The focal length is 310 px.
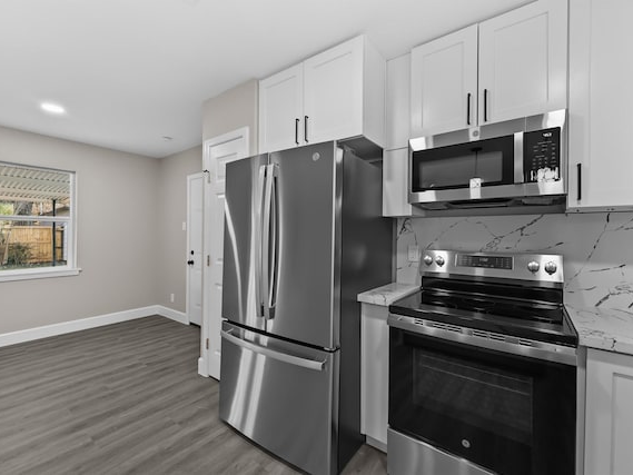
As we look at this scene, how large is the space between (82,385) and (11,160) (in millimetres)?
2872

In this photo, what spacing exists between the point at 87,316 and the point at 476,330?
16.3 ft

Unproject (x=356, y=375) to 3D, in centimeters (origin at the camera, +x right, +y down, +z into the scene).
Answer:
(24, 83, 186)

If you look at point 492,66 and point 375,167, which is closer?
point 492,66

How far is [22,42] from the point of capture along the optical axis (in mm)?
2101

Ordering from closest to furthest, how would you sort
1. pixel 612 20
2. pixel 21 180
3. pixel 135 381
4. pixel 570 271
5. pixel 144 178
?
pixel 612 20 < pixel 570 271 < pixel 135 381 < pixel 21 180 < pixel 144 178

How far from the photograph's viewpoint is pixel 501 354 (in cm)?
134

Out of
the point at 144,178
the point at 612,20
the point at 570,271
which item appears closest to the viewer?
the point at 612,20

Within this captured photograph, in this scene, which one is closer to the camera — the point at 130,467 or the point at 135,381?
the point at 130,467

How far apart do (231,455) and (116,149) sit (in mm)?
4513

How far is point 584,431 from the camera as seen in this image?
1256mm

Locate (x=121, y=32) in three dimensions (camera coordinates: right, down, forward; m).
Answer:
(-1.21, -1.28, 1.98)

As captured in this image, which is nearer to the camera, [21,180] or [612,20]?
[612,20]

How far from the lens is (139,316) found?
4.96m

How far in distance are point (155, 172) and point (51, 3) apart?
11.9ft

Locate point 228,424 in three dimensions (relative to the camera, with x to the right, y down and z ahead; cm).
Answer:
(-62, 132, 221)

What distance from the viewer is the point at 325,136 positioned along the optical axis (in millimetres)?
2013

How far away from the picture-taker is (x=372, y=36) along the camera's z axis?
1.91 meters

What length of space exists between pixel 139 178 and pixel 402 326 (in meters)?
4.85

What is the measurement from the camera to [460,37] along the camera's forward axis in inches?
69.5

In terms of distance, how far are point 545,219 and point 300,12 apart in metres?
1.83

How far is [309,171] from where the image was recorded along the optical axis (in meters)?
1.77

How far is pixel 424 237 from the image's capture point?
2221mm
